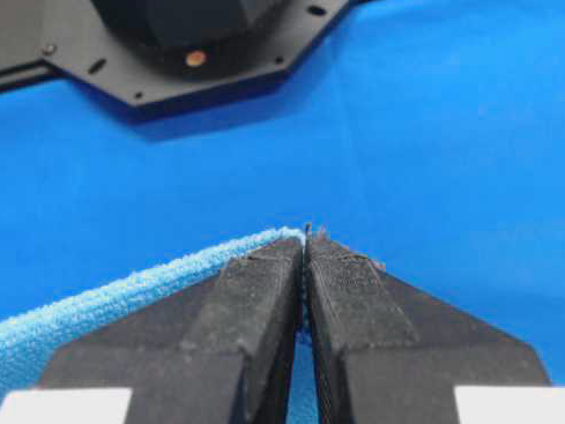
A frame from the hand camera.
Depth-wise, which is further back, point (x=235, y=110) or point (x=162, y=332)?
Point (x=235, y=110).
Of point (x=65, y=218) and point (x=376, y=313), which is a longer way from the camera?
Point (x=65, y=218).
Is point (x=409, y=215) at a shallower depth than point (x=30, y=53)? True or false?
True.
